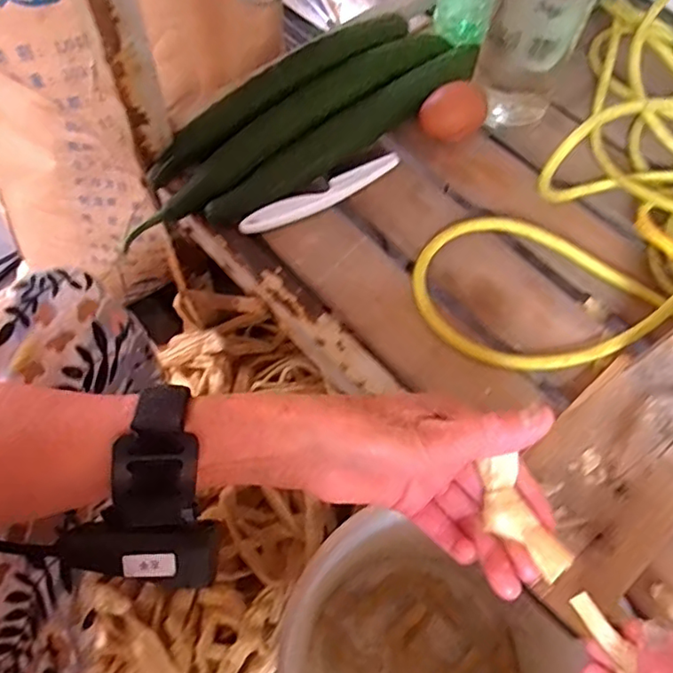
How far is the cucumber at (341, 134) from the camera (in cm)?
46.6
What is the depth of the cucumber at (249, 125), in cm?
46.2
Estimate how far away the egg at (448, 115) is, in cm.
47.2
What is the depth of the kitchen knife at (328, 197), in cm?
44.8
